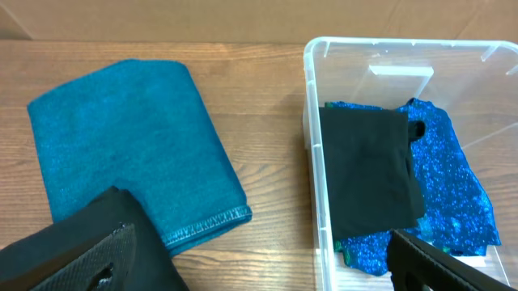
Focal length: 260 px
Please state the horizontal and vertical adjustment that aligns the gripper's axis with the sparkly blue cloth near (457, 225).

right: 24.6 centimetres, down: 15.9 centimetres

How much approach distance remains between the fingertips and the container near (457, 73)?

30.7 centimetres

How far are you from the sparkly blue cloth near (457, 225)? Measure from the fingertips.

34.2 centimetres

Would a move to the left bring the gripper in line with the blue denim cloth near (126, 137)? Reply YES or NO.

YES

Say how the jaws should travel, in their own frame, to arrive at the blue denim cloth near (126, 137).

left: 18.0 centimetres, down: 7.2 centimetres, forward: 25.0 centimetres

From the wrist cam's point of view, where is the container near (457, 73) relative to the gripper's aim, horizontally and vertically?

right: 28.0 centimetres, up: 0.2 centimetres

